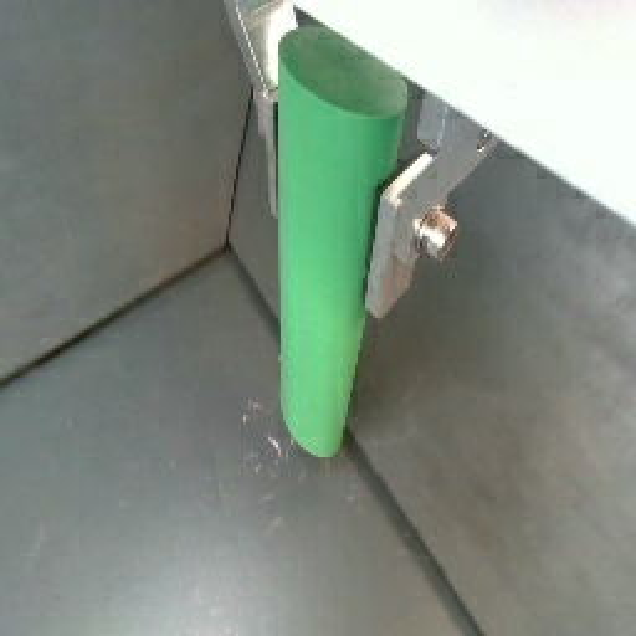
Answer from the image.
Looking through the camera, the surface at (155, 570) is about 22 cm away.
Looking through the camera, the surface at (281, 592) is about 22 cm away.
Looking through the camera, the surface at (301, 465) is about 25 cm away.
